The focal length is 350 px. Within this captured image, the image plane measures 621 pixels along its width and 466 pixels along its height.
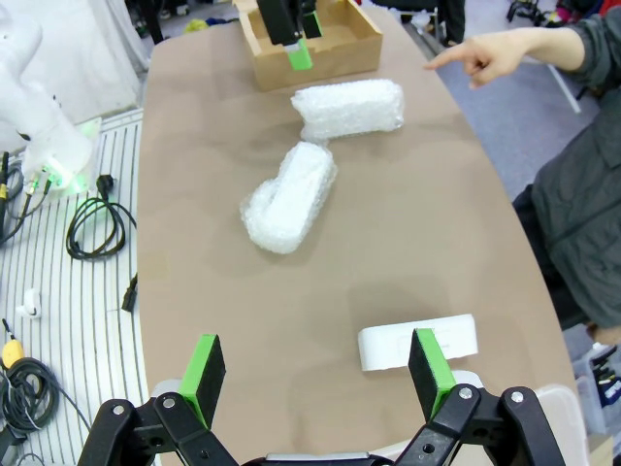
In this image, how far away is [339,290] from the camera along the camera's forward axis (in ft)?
1.535

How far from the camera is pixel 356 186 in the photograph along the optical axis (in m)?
0.534

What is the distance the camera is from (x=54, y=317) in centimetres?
58.4

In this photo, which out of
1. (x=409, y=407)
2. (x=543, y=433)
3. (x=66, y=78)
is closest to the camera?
(x=543, y=433)

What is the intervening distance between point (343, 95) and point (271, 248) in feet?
0.861

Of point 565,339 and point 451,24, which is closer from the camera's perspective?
point 565,339

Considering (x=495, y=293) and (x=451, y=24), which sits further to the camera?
(x=451, y=24)

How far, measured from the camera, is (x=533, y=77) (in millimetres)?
2055

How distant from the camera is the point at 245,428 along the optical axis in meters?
0.394

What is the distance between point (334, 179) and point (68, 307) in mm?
578

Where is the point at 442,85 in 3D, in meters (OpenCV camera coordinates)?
(0.266, -0.311, 0.635)

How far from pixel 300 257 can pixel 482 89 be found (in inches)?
81.90

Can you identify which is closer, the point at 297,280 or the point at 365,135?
the point at 297,280

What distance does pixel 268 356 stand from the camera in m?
0.432

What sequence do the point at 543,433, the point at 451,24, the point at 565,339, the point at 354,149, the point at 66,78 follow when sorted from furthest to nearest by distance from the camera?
the point at 451,24 → the point at 66,78 → the point at 565,339 → the point at 354,149 → the point at 543,433

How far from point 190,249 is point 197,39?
0.549 meters

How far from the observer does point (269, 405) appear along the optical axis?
0.406 meters

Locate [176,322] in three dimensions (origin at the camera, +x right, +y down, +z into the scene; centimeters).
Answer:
(-18.3, 11.2, 45.1)

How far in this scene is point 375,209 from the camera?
518 millimetres

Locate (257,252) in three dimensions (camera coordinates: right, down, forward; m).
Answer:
(-0.074, 0.018, 0.492)

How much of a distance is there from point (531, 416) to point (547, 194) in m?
0.670

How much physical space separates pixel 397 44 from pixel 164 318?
2.358ft

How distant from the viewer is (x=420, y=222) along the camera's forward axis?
507mm
